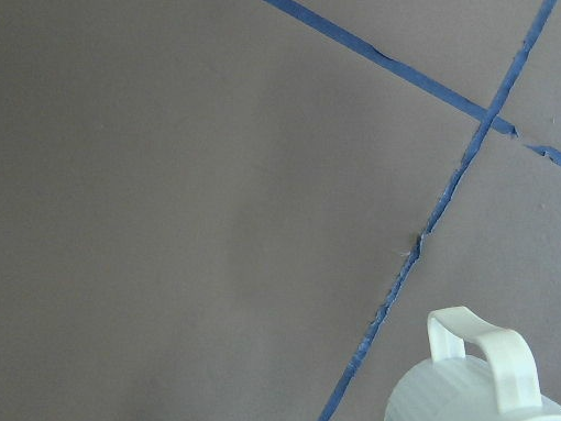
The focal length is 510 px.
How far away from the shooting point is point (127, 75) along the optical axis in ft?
1.20

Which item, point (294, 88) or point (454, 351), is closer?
point (454, 351)

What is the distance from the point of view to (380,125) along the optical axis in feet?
1.28

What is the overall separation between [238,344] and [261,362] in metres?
0.03

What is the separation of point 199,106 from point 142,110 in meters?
0.04

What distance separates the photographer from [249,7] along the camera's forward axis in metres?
0.36

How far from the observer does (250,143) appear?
0.38m

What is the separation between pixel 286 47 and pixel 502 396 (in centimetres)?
27.0

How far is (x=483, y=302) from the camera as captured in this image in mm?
431

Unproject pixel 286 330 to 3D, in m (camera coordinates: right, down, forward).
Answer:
(0.005, 0.097, 0.419)

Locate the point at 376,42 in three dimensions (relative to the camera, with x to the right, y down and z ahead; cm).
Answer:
(7.2, -12.6, 37.6)

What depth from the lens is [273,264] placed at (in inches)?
15.95

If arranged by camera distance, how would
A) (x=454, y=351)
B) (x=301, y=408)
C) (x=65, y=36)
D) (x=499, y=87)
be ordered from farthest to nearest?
(x=301, y=408) → (x=499, y=87) → (x=65, y=36) → (x=454, y=351)

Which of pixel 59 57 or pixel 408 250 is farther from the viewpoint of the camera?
pixel 408 250

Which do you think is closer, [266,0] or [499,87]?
[266,0]

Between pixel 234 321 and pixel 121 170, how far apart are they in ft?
0.48

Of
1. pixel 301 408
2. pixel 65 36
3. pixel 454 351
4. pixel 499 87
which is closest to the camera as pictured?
pixel 454 351

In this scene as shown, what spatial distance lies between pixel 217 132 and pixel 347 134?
3.86 inches

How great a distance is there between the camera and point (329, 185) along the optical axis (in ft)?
1.30

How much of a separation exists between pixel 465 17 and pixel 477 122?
0.08 meters

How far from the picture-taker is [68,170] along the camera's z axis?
0.38 metres

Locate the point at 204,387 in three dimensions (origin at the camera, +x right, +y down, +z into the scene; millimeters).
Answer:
(-62, 143, 422)

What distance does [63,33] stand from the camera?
1.164 feet
